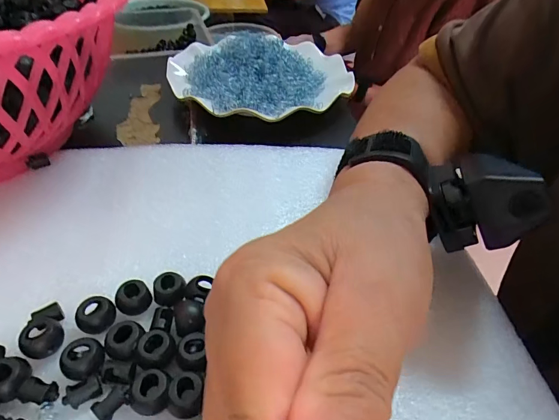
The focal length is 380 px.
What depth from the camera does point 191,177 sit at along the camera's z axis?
0.28m

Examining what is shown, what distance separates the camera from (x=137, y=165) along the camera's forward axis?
0.962 ft

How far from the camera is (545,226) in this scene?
8.81 inches

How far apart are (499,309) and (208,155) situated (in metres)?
0.22

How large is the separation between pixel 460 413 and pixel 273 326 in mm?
120

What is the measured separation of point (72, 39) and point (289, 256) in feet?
0.68

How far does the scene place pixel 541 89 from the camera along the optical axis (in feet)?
0.69

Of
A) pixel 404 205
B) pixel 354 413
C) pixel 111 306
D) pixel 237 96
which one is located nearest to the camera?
pixel 354 413

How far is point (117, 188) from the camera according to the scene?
28.6cm

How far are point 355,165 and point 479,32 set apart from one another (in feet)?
0.45

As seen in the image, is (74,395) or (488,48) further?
(488,48)

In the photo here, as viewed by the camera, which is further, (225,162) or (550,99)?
(225,162)

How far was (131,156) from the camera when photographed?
0.30m

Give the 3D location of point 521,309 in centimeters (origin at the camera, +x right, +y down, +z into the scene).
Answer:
(15.6, 6.4, 24.5)

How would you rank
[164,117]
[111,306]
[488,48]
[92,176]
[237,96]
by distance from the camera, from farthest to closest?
[164,117]
[237,96]
[92,176]
[488,48]
[111,306]

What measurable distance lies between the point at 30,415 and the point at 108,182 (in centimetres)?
17.0

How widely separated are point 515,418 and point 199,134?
0.29 metres

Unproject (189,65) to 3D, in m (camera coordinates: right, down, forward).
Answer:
(-0.094, -0.152, 0.399)

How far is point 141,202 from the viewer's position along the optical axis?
0.928ft

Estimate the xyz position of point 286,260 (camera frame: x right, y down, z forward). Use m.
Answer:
(0.002, 0.015, 0.111)

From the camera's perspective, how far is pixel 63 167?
0.29 m

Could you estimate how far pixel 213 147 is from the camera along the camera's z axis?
30.2cm

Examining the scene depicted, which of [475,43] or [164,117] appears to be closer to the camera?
[475,43]
